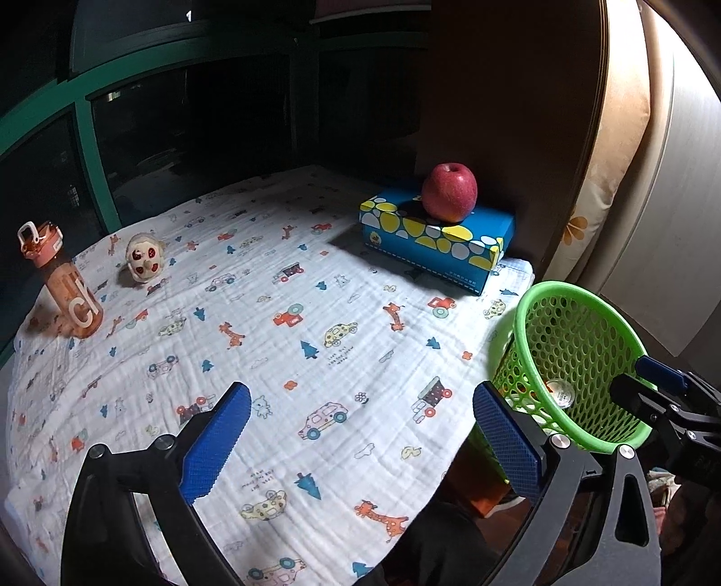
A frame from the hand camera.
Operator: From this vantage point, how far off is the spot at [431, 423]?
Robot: Around 0.259 meters.
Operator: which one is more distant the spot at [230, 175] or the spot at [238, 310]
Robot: The spot at [230, 175] is more distant.
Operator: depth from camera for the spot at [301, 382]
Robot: 0.297 meters from the camera.
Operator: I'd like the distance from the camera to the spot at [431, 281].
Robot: The camera is 0.416 meters from the spot at [431, 281].
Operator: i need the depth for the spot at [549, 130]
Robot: Depth: 0.290 meters.
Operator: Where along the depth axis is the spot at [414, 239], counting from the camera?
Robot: It's about 0.393 meters away.
